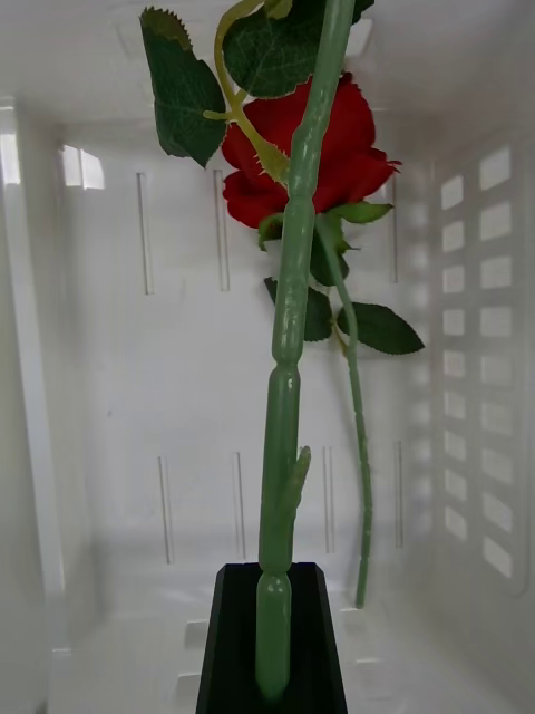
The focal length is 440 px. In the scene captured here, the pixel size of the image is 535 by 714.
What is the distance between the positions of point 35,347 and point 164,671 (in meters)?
0.199

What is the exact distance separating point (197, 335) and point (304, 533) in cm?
14.6

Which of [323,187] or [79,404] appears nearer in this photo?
[323,187]

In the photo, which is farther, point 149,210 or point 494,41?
point 149,210

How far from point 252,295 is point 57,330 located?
0.390 ft

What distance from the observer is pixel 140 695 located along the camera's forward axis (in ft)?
0.773

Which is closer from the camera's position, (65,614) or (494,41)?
(494,41)

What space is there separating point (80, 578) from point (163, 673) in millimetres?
74

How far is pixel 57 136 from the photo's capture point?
0.259 m

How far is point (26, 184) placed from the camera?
0.784ft

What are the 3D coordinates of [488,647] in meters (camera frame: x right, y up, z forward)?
(0.116, -0.148, 0.222)

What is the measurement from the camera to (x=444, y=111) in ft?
0.828

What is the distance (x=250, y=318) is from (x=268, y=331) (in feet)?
0.045

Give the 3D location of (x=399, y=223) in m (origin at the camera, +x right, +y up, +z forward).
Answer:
(0.086, 0.084, 0.272)

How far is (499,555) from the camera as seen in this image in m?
0.223

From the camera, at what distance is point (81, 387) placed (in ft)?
0.891

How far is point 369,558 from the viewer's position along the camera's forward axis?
28.6 centimetres

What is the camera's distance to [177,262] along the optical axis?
267 mm

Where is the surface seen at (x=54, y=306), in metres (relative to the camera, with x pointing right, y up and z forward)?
(-0.123, 0.031, 0.259)

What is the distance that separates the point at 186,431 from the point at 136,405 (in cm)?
3.5

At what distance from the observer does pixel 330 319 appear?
0.864 feet
